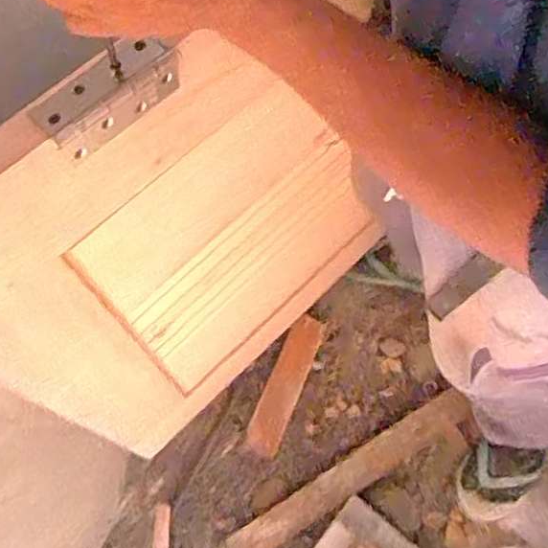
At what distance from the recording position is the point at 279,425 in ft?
3.85

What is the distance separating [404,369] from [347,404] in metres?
0.13

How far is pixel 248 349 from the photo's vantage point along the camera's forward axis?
3.432 ft

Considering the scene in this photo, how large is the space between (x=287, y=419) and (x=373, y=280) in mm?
323

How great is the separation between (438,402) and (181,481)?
1.634 ft

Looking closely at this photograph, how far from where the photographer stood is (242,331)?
1.00 metres

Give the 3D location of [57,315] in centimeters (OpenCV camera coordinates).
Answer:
(-19.8, 3.8, 54.7)

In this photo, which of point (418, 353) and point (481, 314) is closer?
point (481, 314)

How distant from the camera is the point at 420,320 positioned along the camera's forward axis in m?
1.22

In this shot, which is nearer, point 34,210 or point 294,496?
point 34,210

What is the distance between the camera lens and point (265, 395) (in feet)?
3.92

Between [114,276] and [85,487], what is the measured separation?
0.50 m

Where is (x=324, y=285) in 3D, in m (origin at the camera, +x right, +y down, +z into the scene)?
(0.092, 0.020, 1.137)

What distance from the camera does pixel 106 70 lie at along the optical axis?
0.40 meters

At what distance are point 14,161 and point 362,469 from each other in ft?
3.04

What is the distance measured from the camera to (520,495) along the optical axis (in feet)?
3.65

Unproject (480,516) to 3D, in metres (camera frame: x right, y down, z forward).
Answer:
(0.350, 0.411, 1.106)

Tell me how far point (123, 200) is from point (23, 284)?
0.10 m

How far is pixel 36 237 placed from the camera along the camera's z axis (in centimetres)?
44.2

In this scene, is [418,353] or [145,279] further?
[418,353]

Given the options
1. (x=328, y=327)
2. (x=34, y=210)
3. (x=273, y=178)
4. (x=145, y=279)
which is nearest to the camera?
(x=34, y=210)

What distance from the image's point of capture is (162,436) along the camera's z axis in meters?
1.00

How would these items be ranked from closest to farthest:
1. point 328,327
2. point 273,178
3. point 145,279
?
point 145,279, point 273,178, point 328,327
